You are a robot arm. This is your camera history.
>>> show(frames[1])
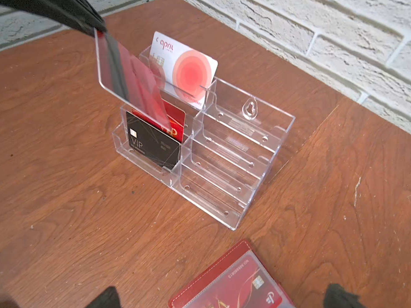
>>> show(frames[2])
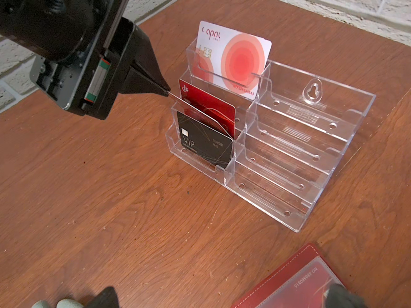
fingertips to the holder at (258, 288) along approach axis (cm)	7.7
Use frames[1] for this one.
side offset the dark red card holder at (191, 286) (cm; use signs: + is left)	3.0
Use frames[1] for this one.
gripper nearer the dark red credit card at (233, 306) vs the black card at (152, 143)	dark red credit card
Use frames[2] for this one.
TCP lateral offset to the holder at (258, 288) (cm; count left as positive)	-3.8
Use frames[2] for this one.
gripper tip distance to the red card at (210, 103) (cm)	20.5
